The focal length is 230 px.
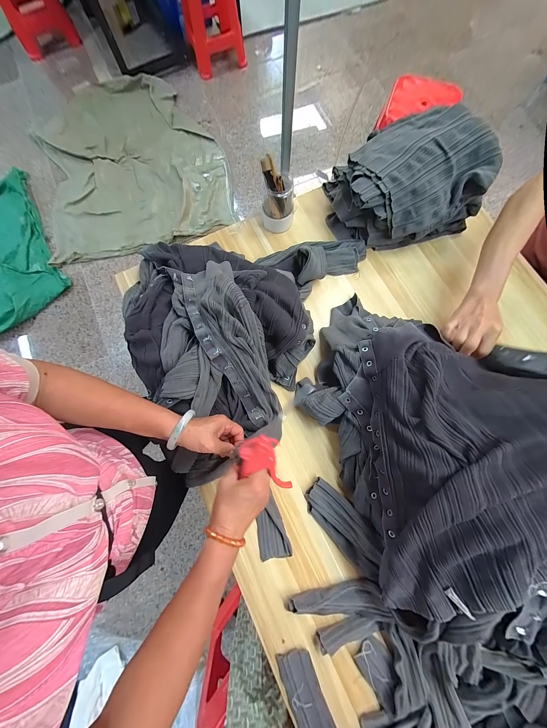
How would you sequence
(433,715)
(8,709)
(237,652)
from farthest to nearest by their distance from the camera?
(237,652)
(433,715)
(8,709)

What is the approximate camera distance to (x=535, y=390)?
34.6cm

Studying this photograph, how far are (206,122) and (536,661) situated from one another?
2.644 m

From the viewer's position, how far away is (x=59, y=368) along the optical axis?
1.079 feet

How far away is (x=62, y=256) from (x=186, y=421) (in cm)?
165.8

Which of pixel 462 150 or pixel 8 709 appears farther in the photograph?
pixel 462 150

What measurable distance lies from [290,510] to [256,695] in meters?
0.458

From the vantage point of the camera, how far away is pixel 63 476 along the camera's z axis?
0.236 meters

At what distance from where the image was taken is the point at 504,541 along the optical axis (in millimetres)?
314

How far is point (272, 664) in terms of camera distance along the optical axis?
443mm

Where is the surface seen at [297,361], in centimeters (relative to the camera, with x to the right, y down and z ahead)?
(5.2, -0.5, 50.2)

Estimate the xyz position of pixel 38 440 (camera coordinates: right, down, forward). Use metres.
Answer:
(-0.243, 0.080, 0.238)

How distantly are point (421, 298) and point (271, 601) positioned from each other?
0.779 metres

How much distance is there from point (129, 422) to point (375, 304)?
599 mm

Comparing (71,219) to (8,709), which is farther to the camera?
(71,219)

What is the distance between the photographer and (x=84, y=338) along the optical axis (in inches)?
50.50

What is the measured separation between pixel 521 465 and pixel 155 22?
282.2 cm

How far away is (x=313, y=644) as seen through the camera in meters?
0.440

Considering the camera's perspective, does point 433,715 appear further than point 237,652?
No

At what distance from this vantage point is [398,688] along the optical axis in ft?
1.349

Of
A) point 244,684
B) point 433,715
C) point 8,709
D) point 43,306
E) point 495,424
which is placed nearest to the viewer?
point 8,709

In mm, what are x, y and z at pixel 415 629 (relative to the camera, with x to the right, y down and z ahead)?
(241, 450, 389)

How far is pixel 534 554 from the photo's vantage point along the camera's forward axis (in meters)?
0.301
